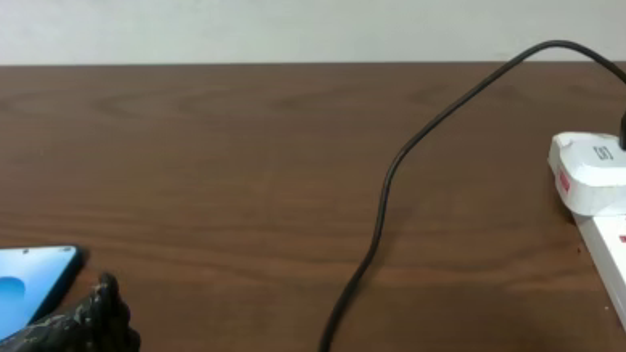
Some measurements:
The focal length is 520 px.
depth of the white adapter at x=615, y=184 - 32.0 cm
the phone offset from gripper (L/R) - 22.9 cm left
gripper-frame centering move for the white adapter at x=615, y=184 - 14.3 cm right, 8.6 cm down
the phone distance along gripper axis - 17.7 cm
